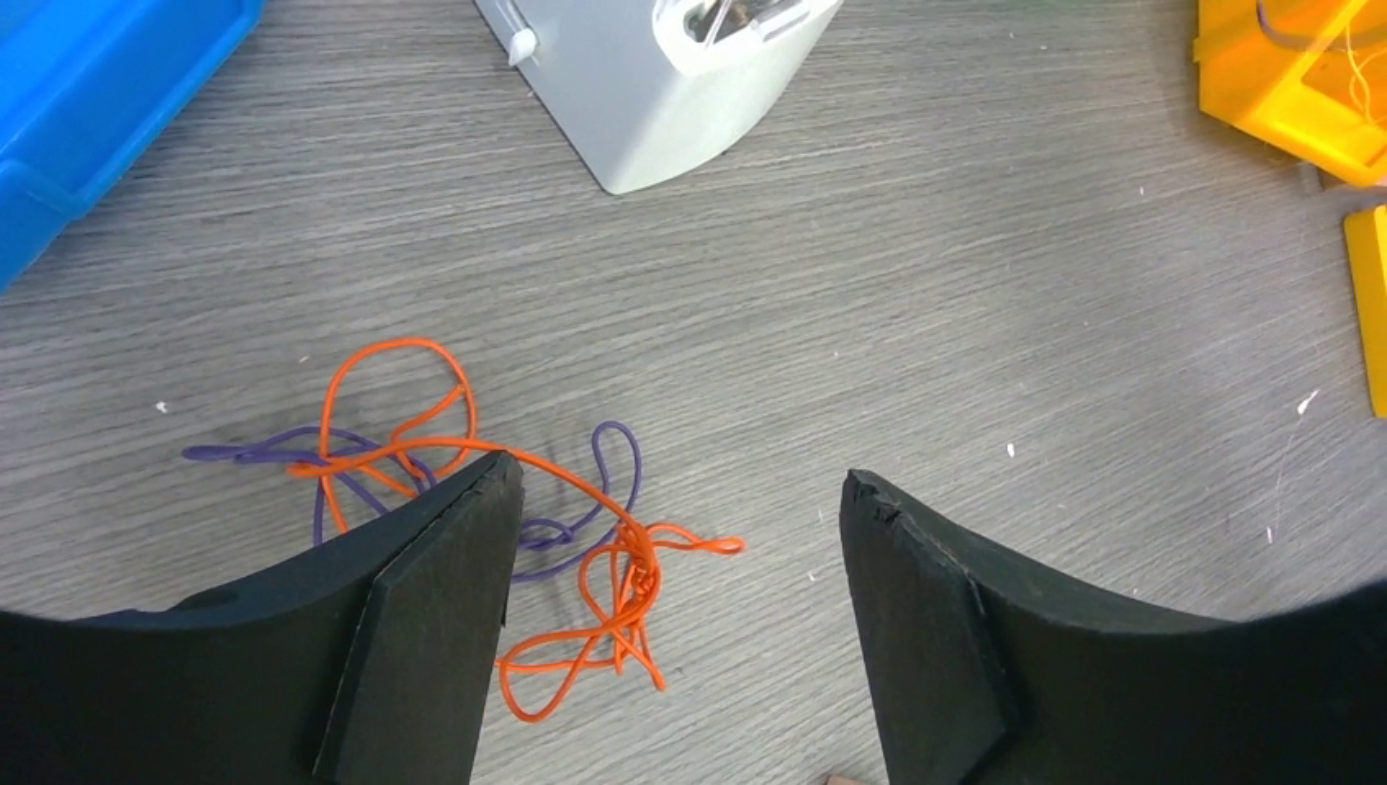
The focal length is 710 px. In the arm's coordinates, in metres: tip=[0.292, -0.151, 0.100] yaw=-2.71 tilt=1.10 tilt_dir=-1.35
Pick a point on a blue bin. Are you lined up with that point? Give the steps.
Blue bin: pixel (108, 61)
Going straight down, the gripper lands at: (584, 497)
Error right in the picture ~ -0.119 m
Error up in the picture ~ 0.090 m
Picture right, in the arm's axes = (cos(yaw), sin(yaw)) = (cos(-2.71), sin(-2.71)) = (-0.908, -0.418)
Picture up, in the arm's axes = (-sin(yaw), cos(yaw)) = (0.418, -0.908)
Move = error right * picture right + error up * picture up = -0.119 * (-0.908, -0.418) + 0.090 * (0.418, -0.908) = (0.146, -0.032) m
Goal = tip + move = (0.292, -0.151) + (0.146, -0.032) = (0.438, -0.183) m
Length of the move = sqrt(0.146**2 + (-0.032)**2) = 0.149 m
Lined up (within 0.02 m)? 0.149 >= 0.02, so no
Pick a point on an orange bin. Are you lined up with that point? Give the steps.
Orange bin: pixel (1278, 48)
Going straight down, the gripper lands at: (584, 497)
Error right in the picture ~ 0.340 m
Error up in the picture ~ 0.227 m
Picture right, in the arm's axes = (cos(yaw), sin(yaw)) = (cos(-2.71), sin(-2.71)) = (-0.908, -0.418)
Picture up, in the arm's axes = (-sin(yaw), cos(yaw)) = (0.418, -0.908)
Move = error right * picture right + error up * picture up = 0.340 * (-0.908, -0.418) + 0.227 * (0.418, -0.908) = (-0.214, -0.348) m
Goal = tip + move = (0.292, -0.151) + (-0.214, -0.348) = (0.078, -0.499) m
Length of the move = sqrt((-0.214)**2 + (-0.348)**2) = 0.409 m
Lined up (within 0.02 m)? 0.409 >= 0.02, so no
